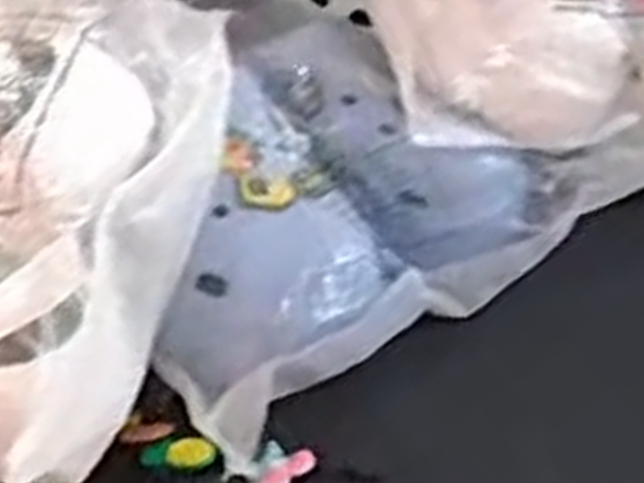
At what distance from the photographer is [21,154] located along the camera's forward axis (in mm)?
540

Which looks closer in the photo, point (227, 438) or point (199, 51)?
point (227, 438)

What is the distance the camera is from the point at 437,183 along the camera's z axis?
0.65m

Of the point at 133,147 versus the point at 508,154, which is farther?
the point at 508,154

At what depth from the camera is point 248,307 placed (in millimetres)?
600

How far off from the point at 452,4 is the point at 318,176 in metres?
0.11

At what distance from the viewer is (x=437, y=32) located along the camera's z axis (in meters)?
0.67

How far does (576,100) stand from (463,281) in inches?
4.18

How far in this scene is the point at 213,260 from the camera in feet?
2.01

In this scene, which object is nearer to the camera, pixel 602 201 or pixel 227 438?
pixel 227 438

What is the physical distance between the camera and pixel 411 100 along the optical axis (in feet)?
2.14

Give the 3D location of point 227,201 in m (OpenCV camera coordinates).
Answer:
(-0.044, -0.019, 0.622)

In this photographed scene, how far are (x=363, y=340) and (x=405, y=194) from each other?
75mm

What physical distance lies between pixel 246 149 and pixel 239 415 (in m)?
0.13

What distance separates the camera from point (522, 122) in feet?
2.19

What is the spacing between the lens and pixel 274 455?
0.61m

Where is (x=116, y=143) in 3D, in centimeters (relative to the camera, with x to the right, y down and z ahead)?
(-9.1, -4.3, 58.5)

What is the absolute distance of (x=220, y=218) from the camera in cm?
62.1

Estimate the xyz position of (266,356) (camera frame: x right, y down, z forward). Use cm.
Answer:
(-2.5, 5.0, 58.5)

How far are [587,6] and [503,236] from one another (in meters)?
0.12

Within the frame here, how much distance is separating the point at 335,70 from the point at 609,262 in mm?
198
